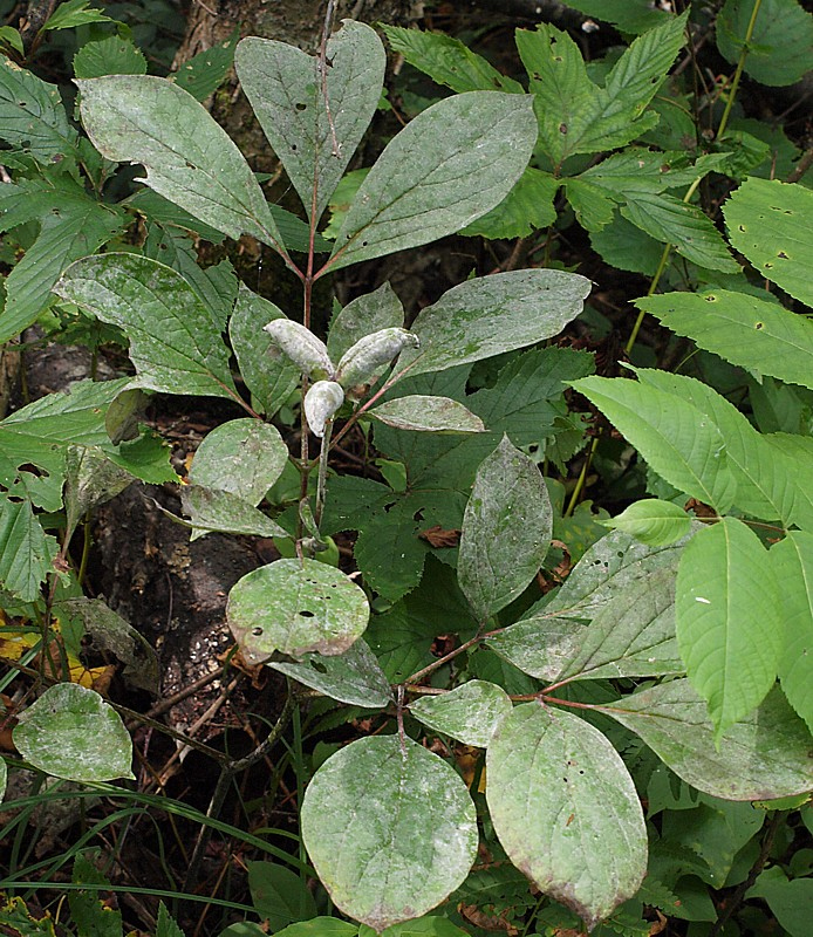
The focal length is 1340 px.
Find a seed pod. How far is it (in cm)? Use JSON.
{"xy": [373, 355], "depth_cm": 52.2}
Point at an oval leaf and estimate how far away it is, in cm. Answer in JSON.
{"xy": [566, 811], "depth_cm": 48.5}
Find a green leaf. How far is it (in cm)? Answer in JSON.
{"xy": [729, 619], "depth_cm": 46.9}
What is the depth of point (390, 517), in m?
0.699
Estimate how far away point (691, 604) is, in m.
0.473
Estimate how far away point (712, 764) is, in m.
0.508
